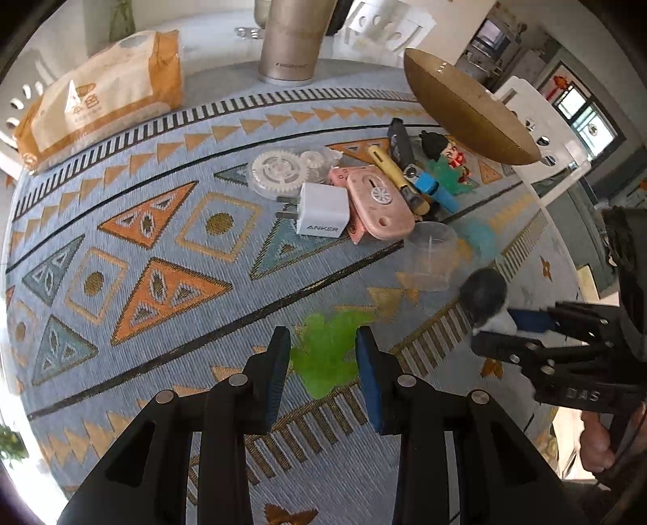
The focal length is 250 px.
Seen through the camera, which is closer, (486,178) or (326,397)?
(326,397)

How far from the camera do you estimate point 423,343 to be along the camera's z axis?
0.503 ft

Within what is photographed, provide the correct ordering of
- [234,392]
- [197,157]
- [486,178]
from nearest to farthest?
[234,392]
[197,157]
[486,178]

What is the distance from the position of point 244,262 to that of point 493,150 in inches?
12.27

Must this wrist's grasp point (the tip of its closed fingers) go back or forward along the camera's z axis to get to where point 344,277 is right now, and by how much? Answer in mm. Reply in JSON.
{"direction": "forward", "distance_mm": 27}

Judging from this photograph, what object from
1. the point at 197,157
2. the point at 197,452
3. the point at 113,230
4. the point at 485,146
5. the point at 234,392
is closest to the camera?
the point at 234,392

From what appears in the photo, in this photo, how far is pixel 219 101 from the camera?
0.198m

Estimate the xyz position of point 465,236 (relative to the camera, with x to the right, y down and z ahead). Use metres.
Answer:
(0.136, -0.031, 0.205)

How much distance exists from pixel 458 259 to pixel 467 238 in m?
0.033

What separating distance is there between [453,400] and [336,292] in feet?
0.315

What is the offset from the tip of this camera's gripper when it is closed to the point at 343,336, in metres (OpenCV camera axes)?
(0.014, 0.004, 0.011)

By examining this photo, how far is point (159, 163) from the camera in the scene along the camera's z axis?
15.5cm

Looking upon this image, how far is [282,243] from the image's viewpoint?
6.12 inches

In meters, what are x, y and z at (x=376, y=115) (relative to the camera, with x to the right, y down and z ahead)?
(0.065, -0.182, 0.248)

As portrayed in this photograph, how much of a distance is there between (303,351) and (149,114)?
24.7cm

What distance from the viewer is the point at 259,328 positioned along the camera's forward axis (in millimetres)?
133

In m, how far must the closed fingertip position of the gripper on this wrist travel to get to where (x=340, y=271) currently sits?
0.046

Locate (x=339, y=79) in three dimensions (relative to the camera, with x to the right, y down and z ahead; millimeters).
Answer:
(25, -263, 269)

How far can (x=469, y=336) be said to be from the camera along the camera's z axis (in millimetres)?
165

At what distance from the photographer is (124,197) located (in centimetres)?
13.7

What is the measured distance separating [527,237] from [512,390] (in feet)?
0.678

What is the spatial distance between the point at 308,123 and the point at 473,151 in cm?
25.2

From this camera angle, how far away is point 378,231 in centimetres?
13.9

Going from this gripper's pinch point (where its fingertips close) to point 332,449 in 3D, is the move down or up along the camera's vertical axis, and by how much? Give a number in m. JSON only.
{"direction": "down", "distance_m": 0.067}

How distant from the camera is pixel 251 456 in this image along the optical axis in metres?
0.103

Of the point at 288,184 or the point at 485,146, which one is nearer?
the point at 288,184
